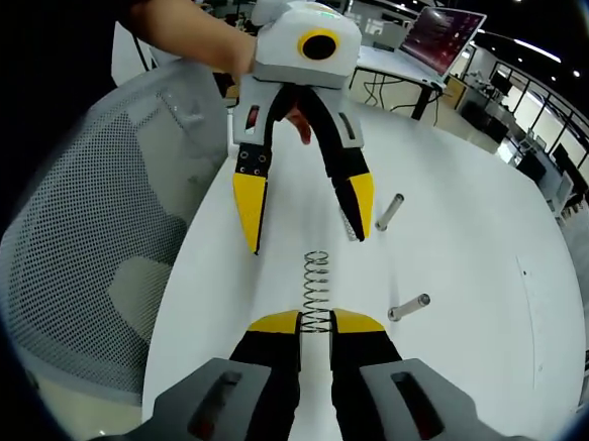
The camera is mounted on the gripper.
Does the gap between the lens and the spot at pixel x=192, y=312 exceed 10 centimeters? yep
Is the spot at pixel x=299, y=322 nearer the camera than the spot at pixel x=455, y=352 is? yep
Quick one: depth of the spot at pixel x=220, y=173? Maybe 29.3 centimeters.
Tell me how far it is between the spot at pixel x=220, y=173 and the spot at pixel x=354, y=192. Somewhere around 21.6 centimeters.
